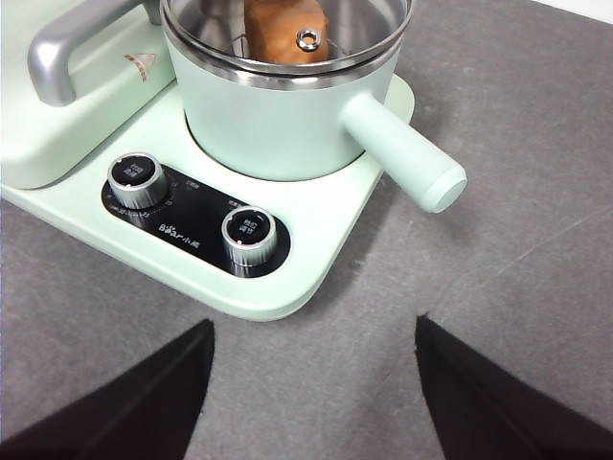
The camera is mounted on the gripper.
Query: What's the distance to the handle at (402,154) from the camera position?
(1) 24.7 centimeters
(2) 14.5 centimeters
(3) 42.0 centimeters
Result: (1)
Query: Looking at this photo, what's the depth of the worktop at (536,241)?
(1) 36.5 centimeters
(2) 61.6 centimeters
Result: (1)
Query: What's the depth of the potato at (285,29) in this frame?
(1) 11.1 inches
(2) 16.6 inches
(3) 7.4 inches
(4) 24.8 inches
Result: (1)
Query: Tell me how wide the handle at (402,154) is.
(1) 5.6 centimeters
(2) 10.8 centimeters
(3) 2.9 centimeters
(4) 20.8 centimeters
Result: (3)
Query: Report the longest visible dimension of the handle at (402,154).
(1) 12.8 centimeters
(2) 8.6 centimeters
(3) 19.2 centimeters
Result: (2)
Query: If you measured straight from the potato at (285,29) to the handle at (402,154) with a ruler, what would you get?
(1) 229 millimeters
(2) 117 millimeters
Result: (2)
